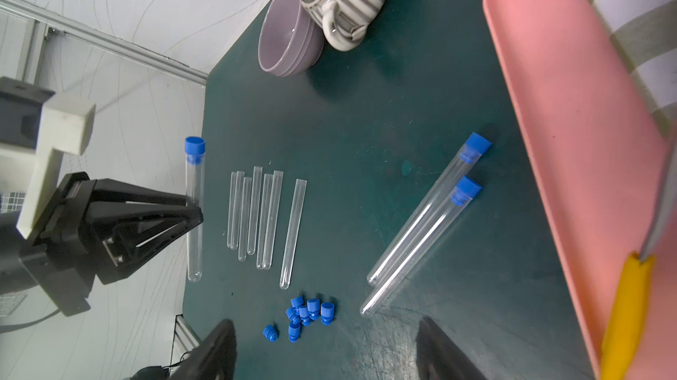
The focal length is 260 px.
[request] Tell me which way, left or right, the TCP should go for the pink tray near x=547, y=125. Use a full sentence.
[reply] Relative to the gripper, the pink tray near x=547, y=125 is on the right.
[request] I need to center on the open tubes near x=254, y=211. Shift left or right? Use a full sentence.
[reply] Relative to the gripper, the open tubes near x=254, y=211 is on the left.
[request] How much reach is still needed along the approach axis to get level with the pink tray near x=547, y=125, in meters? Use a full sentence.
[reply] Ignoring sideways offset, the pink tray near x=547, y=125 is ahead of the fingertips along the tool axis by 0.111 m.
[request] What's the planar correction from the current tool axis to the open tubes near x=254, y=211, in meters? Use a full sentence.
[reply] The alignment correction needed for the open tubes near x=254, y=211 in the gripper's own frame is 0.129 m to the left and 0.162 m down.
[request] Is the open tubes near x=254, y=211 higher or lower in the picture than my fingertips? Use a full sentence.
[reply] The open tubes near x=254, y=211 is higher in the picture.
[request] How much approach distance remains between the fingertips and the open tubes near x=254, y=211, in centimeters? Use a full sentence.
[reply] The forward distance from the fingertips along the approach axis to the open tubes near x=254, y=211 is 35.0 cm.
